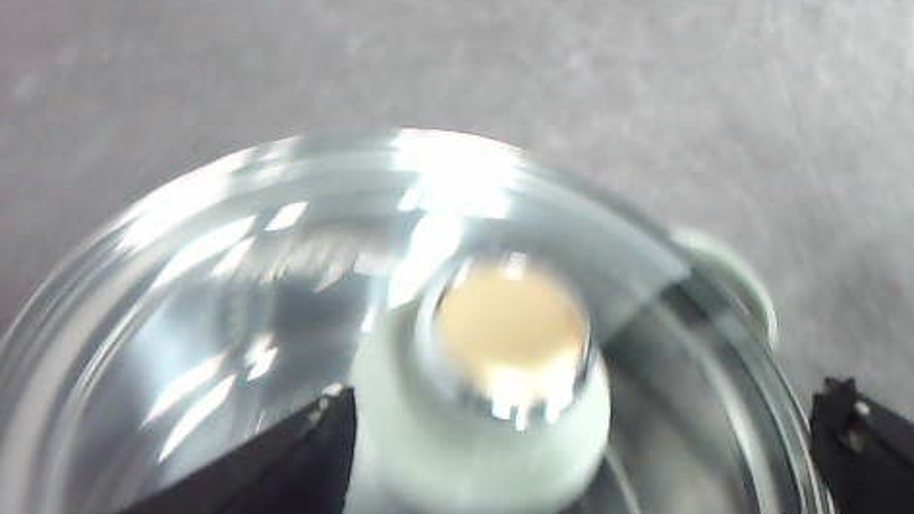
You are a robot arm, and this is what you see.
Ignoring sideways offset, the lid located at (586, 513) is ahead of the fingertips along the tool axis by 182 mm.
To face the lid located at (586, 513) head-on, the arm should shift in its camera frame down.
